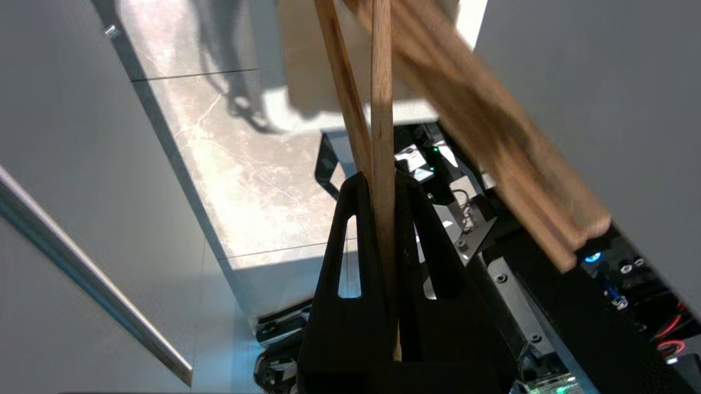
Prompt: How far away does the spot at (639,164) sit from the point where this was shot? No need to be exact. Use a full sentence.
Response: The spot at (639,164) is at a depth of 13 centimetres.

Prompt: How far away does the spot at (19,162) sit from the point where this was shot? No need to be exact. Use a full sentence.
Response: The spot at (19,162) is at a depth of 35 centimetres.

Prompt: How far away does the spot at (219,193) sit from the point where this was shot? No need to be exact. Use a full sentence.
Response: The spot at (219,193) is at a depth of 96 centimetres.

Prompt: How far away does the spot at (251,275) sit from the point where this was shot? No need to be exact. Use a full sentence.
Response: The spot at (251,275) is at a depth of 124 centimetres.

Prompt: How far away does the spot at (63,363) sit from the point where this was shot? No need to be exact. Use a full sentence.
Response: The spot at (63,363) is at a depth of 35 centimetres.

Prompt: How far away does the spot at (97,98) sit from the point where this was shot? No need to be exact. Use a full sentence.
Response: The spot at (97,98) is at a depth of 52 centimetres.

